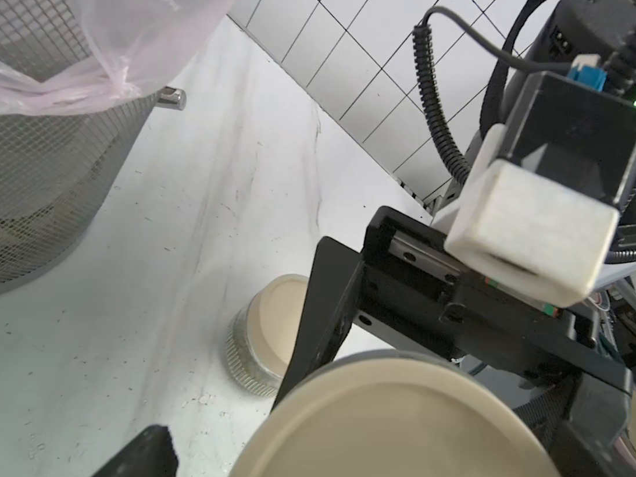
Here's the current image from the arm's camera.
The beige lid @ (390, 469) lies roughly 1.1 centimeters from the fingertips.
